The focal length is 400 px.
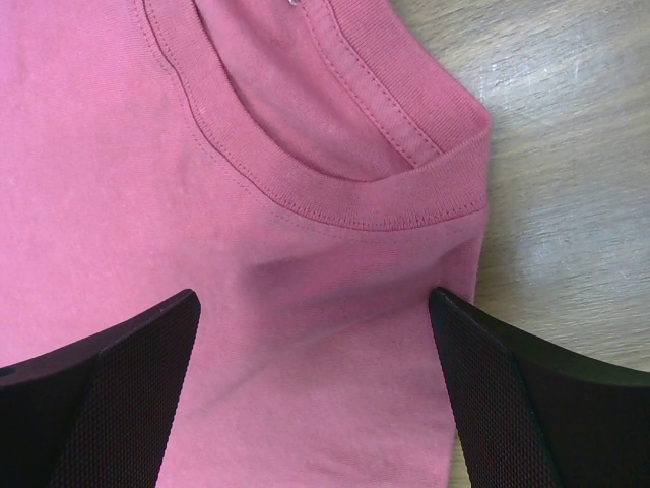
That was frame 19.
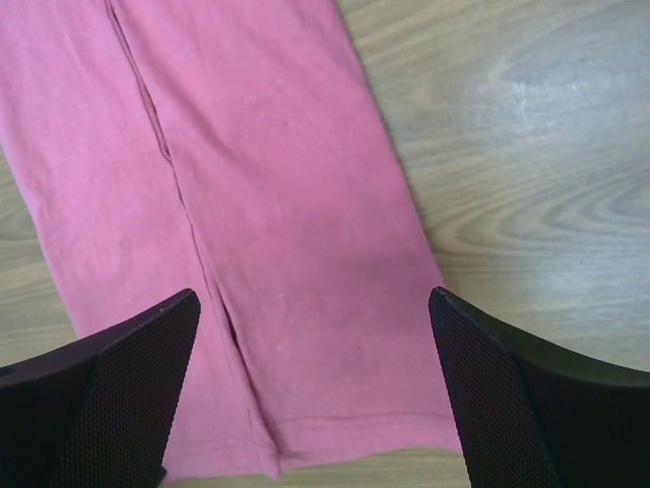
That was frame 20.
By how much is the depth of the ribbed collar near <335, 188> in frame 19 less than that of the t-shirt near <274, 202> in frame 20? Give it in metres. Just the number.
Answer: 0.08
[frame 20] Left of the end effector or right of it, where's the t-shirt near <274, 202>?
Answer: left
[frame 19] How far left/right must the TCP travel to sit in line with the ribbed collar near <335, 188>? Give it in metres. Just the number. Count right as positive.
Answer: +0.01
